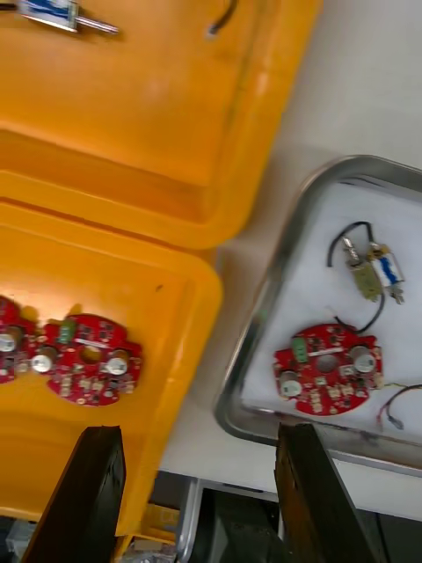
[request] Tell me if the spot at (398, 307) is beyond 400 mm from the camera. Yes or no?
[reply] No.
[request] Compare the spot at (47, 307) with the spot at (200, 35): which one is closer to the camera?
[reply] spot at (200, 35)
[request] Under 900 mm from the camera, the spot at (38, 449)? Yes or no?
[reply] Yes.
[request] Could you estimate how far the spot at (192, 270) is from the camera (mm)? Just the number.
[reply] 199
[request] What's the as-the-crow-flies distance from the spot at (47, 307) to the spot at (192, 270) (mm)? Just the number.
[reply] 157
